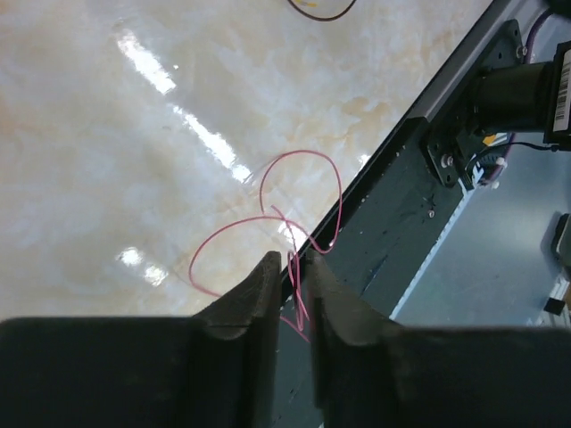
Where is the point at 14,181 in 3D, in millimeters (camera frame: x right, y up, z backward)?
(-122, 15, -152)

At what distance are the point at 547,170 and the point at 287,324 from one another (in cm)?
49.4

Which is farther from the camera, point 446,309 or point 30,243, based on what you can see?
point 446,309

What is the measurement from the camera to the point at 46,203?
16.1 cm

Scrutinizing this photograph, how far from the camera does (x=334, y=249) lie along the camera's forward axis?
0.279m

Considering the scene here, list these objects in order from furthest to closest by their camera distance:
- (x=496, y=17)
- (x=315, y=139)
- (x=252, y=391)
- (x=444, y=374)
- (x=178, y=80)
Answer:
(x=496, y=17) → (x=315, y=139) → (x=178, y=80) → (x=252, y=391) → (x=444, y=374)

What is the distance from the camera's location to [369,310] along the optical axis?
83 mm

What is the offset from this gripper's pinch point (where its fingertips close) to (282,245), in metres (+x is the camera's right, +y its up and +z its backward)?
(-0.006, -0.003, -0.100)

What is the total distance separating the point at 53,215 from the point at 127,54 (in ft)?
0.279

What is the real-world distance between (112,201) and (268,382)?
0.134 m

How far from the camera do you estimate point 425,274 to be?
36.5 cm

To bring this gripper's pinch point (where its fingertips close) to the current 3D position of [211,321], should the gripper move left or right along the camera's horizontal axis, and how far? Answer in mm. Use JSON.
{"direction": "left", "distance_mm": 18}

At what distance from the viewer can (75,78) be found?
158 mm

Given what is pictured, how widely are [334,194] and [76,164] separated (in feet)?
0.567

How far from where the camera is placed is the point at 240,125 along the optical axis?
21.2 cm

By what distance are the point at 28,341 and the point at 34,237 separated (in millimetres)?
158

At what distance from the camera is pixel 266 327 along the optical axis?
80mm

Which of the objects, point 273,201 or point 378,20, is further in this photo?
point 378,20

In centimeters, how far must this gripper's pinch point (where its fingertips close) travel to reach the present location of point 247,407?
8.5

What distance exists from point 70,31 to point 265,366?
167 mm

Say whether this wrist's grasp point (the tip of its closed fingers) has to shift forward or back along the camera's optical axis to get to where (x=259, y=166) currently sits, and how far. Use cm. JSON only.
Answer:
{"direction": "forward", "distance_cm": 7.6}

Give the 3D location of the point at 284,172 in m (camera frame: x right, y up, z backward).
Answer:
(-0.004, 0.029, -0.239)

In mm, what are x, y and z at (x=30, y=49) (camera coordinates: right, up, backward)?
(-111, 71, -147)

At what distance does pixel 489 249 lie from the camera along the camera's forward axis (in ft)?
1.475

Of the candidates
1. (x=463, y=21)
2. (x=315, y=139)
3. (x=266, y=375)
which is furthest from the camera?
(x=463, y=21)

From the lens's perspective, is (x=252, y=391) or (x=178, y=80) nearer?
(x=252, y=391)

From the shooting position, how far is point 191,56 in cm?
18.8
